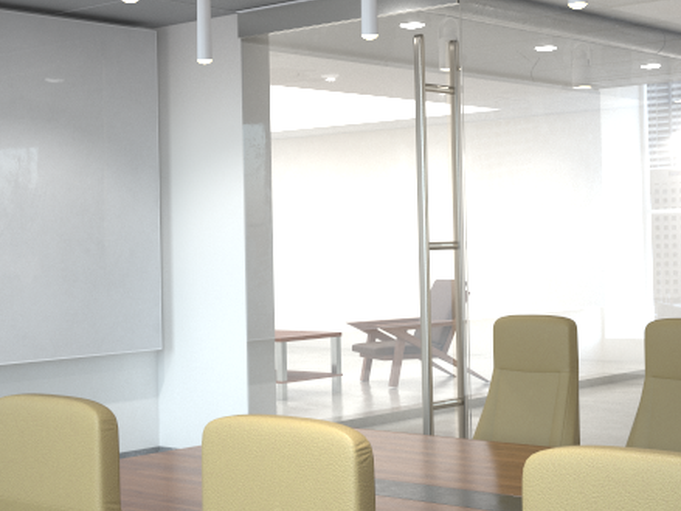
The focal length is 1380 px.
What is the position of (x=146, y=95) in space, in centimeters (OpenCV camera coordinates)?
(-149, -123, 1052)

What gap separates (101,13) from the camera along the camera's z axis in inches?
397

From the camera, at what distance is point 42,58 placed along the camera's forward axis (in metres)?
9.76

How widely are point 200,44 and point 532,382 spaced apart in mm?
2218

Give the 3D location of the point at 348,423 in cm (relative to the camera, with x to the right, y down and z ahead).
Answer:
(5, 115, 957)

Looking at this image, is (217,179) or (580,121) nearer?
(580,121)

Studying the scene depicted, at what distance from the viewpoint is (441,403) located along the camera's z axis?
354 inches

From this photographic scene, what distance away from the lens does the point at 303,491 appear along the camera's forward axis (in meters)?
2.79

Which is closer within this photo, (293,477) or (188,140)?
(293,477)

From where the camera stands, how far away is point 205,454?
297cm

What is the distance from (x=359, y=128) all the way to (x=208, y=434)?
6.61m

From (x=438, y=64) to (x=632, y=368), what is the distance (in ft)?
7.71

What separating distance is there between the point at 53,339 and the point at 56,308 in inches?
8.7

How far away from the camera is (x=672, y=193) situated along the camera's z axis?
796 cm

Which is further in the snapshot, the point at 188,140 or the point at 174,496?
the point at 188,140

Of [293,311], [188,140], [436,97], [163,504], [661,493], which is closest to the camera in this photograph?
[661,493]

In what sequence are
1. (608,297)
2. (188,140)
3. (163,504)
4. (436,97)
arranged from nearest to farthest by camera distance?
(163,504)
(608,297)
(436,97)
(188,140)

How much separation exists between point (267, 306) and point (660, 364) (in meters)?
4.40

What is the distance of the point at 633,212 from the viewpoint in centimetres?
812

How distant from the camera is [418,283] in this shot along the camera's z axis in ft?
30.0

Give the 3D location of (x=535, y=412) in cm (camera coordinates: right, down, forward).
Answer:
(90, 72, 644)

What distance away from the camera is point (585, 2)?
5.11 m

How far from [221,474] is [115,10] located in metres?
7.51
